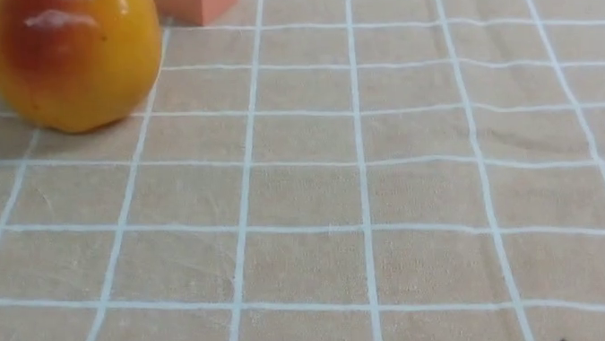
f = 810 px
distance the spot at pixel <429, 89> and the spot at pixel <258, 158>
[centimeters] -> 8.9 centimeters
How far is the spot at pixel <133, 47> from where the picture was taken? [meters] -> 0.335 meters
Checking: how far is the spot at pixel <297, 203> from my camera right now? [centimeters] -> 32.1 centimeters
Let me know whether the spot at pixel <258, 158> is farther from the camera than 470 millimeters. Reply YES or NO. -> NO
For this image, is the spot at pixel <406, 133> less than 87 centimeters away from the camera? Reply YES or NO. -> YES
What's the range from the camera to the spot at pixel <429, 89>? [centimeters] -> 37.7 centimeters
